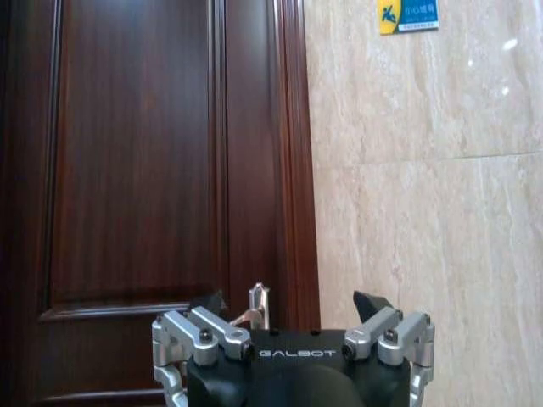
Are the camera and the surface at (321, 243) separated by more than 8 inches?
yes
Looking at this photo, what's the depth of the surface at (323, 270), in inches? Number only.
20.4
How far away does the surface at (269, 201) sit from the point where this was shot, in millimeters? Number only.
631
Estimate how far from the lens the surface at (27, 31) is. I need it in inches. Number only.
27.7
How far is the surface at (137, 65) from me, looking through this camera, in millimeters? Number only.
679
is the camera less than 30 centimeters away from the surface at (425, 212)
no
